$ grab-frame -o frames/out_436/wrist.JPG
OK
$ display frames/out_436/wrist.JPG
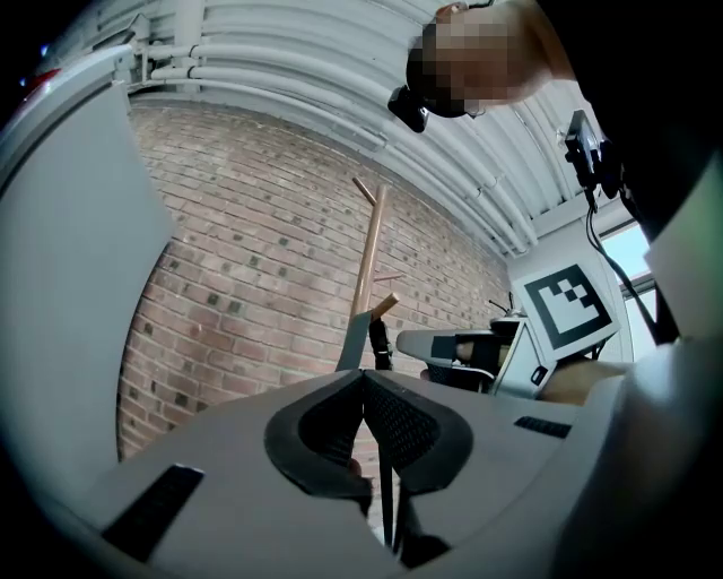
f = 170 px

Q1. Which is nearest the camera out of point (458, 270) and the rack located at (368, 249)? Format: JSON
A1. {"result": "rack located at (368, 249)"}

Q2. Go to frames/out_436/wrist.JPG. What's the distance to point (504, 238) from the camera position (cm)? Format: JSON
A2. {"result_cm": 146.6}

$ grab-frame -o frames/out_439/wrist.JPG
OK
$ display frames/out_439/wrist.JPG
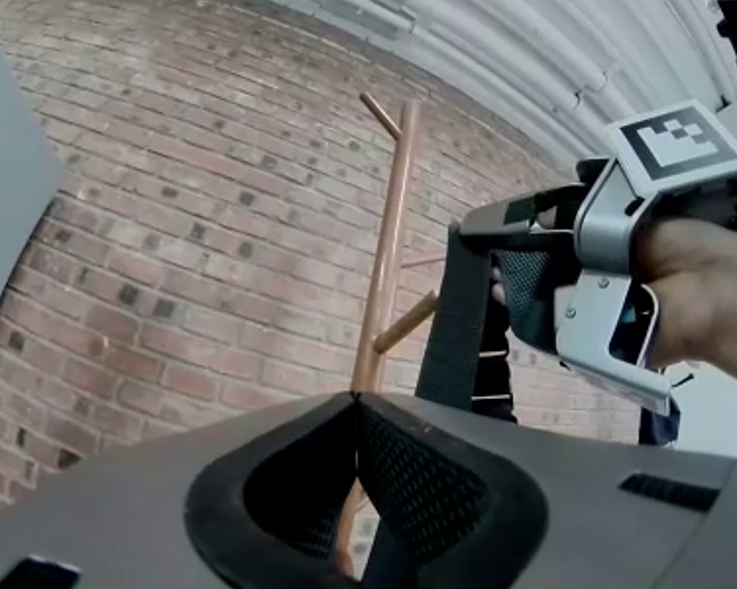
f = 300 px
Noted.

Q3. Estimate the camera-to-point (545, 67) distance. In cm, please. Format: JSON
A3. {"result_cm": 98.6}

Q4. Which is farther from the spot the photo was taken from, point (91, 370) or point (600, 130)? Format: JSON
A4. {"result": "point (600, 130)"}

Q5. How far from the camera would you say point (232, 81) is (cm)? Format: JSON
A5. {"result_cm": 67.1}

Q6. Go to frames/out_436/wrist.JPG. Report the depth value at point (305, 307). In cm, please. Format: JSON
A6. {"result_cm": 59.6}

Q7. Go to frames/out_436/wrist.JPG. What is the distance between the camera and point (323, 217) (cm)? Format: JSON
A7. {"result_cm": 73.9}

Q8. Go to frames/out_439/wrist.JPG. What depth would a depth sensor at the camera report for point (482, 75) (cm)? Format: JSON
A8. {"result_cm": 103.9}

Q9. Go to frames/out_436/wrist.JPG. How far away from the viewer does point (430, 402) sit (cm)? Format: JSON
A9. {"result_cm": 6.6}

